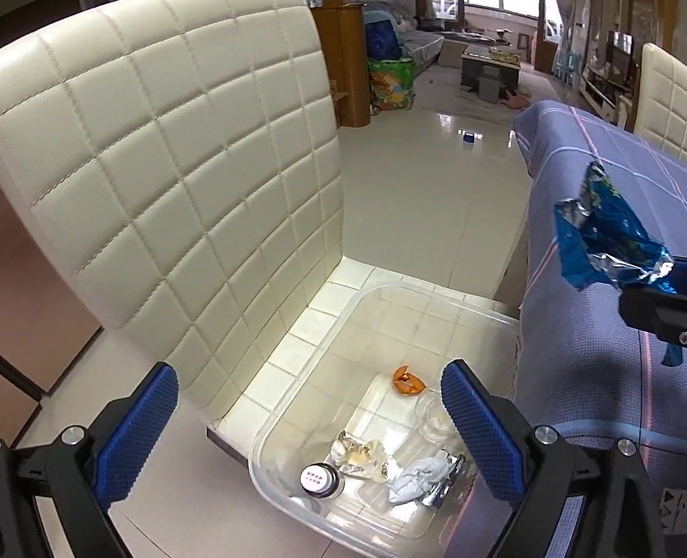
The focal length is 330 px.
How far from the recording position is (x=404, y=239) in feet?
4.50

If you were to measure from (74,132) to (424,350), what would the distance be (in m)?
0.43

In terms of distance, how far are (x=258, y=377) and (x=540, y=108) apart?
2.108 ft

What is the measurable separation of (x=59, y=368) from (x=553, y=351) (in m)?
1.44

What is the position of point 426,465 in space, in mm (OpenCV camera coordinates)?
(101, 213, 334)

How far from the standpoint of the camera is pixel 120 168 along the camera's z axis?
0.658 ft

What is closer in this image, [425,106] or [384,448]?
[384,448]

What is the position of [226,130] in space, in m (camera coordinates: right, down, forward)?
(-0.112, -0.147, 0.291)

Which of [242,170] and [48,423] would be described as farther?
[48,423]

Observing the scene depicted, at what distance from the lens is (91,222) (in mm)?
187

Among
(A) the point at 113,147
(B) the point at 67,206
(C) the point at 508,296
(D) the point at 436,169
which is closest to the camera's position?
(B) the point at 67,206

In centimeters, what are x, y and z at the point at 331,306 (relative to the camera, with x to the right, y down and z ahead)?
(-2.0, 4.6, 56.8)

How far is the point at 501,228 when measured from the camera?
1410mm

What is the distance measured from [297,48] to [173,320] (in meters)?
0.34

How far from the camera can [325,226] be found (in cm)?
51.7

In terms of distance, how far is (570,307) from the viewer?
0.19 meters

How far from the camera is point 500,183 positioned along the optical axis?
1.66m

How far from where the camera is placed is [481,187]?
64.09 inches

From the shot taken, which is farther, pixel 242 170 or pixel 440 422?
pixel 440 422

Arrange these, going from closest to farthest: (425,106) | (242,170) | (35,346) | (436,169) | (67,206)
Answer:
(67,206), (242,170), (35,346), (436,169), (425,106)

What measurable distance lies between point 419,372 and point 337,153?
13.18 inches

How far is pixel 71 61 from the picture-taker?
5.34 inches

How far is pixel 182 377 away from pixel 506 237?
4.664 ft
